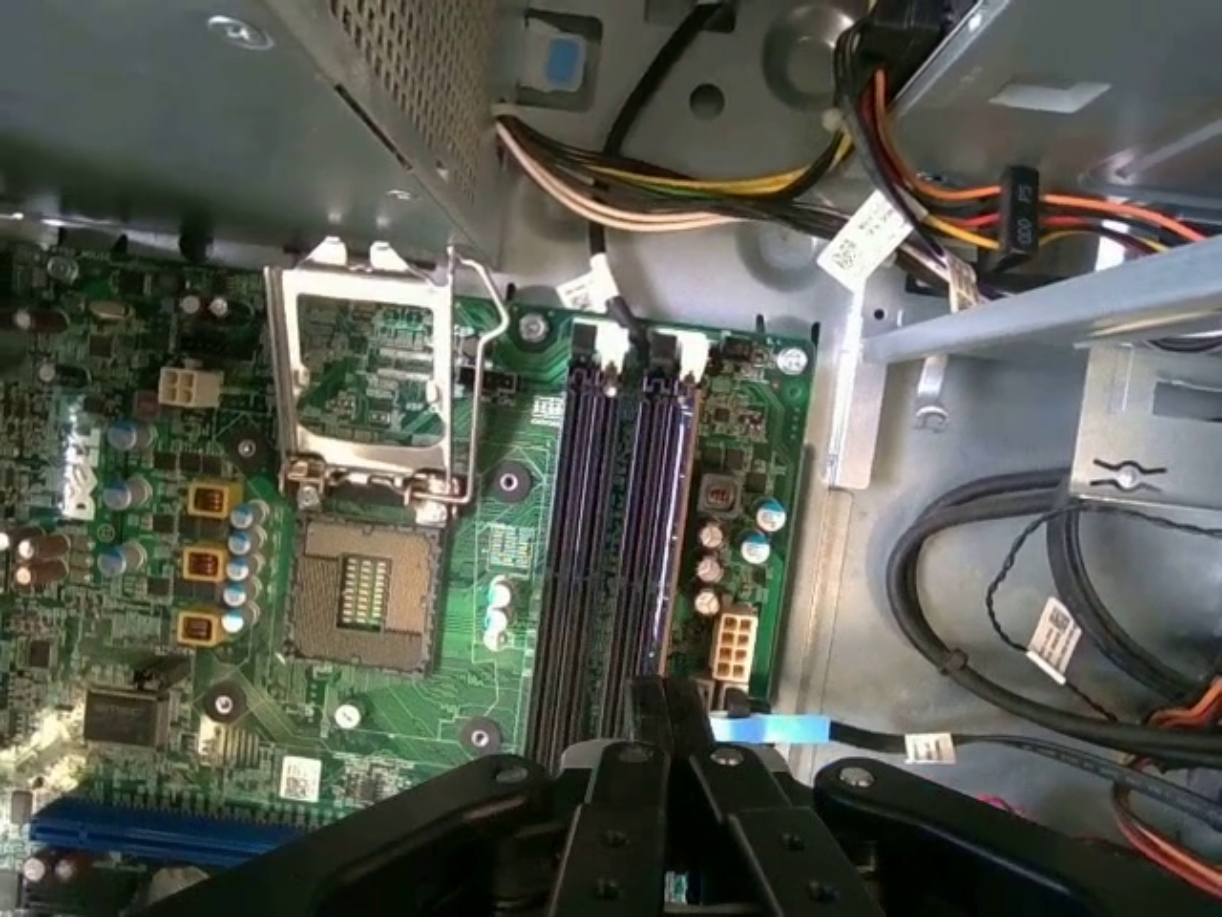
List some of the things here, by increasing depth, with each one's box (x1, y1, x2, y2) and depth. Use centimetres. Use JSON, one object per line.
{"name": "perforated metal box", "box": [0, 0, 521, 260], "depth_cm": 10.8}
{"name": "black cable", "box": [832, 23, 947, 262], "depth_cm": 16.1}
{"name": "black cable", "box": [1046, 514, 1203, 703], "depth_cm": 19.7}
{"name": "black cable", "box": [985, 502, 1222, 699], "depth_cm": 19.8}
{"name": "green motherboard", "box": [0, 243, 813, 875], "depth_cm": 20.9}
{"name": "black cable", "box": [588, 2, 726, 256], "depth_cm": 21.2}
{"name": "black cable", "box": [886, 491, 1222, 768], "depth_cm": 22.1}

